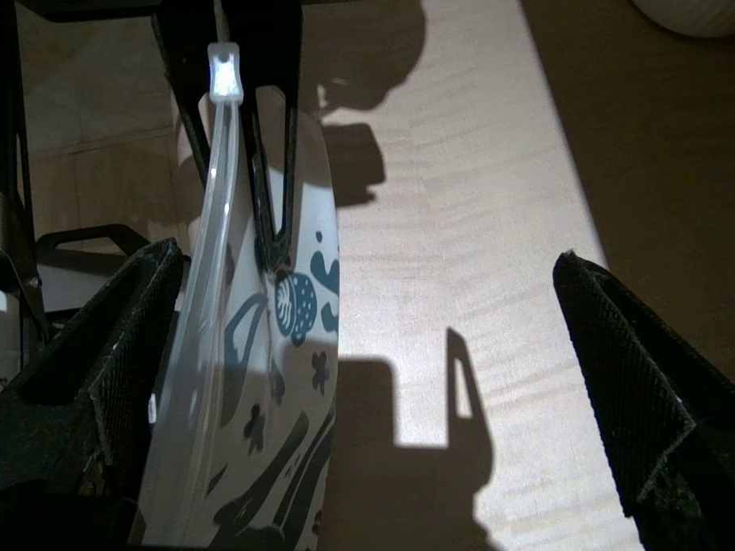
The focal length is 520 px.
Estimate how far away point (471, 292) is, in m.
0.263
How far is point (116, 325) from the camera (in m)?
0.088
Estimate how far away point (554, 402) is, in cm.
25.0
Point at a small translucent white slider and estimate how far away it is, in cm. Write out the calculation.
Position in the image: (222, 52)
Edge pixels: (223, 43), (227, 102)
Size in the image = √((227 − 223)² + (102 − 43)²) = 59 px
Physical size ≈ 1.3 cm
Distance from the camera = focal length × physical size / size in the image = 520 × 1.3 / 59 = 11.5 cm
